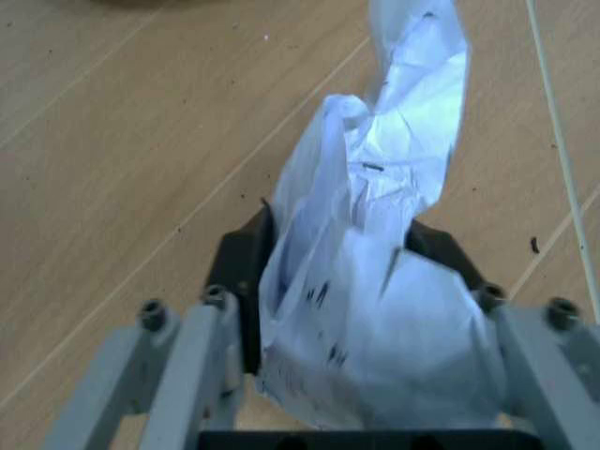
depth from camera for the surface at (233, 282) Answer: 9.7cm
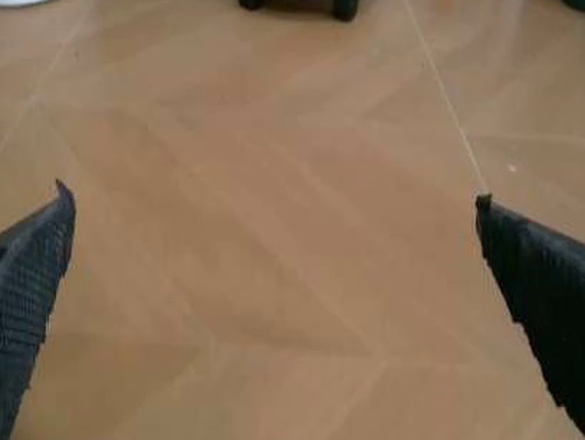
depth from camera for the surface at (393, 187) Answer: 78.7cm
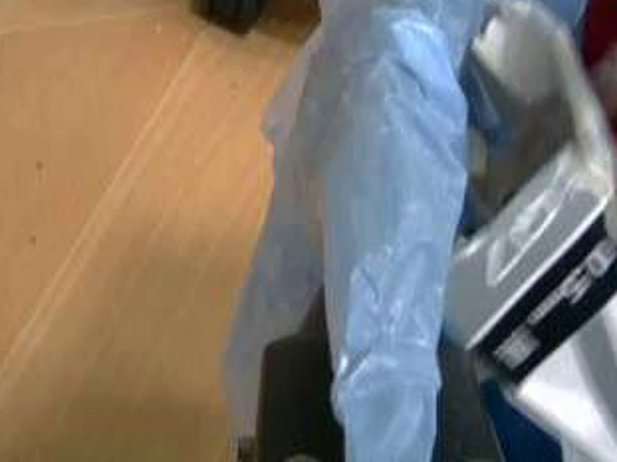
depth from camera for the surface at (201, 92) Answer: 54.5cm
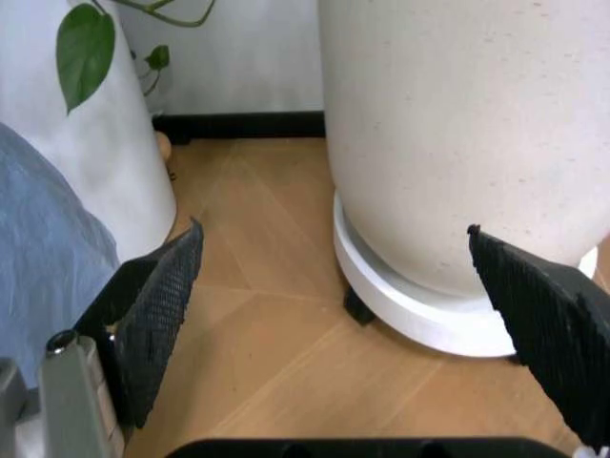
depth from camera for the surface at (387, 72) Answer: 29.9cm
